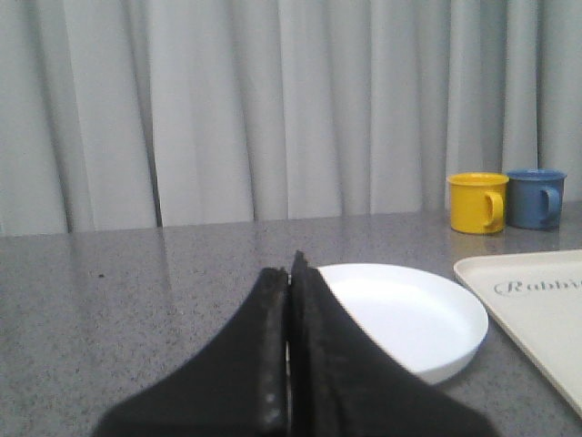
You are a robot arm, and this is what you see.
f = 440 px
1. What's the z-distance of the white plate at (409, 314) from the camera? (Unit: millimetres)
around 384mm
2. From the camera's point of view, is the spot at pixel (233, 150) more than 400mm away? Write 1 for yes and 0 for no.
1
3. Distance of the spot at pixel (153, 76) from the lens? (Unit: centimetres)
around 67.8cm
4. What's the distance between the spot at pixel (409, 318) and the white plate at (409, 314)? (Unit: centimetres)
around 0.6cm
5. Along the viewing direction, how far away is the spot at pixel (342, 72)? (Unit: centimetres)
around 69.5cm
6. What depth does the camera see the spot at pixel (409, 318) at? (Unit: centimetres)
around 37.9cm
